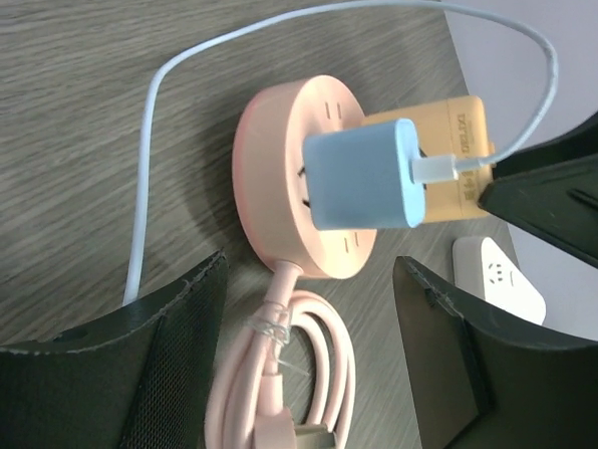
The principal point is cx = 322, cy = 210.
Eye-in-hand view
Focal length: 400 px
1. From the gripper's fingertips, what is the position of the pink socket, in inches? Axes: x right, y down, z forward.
(-0.4, -2.3, 0.4)
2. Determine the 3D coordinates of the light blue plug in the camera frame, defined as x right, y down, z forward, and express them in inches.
(0.6, -0.3, 6.0)
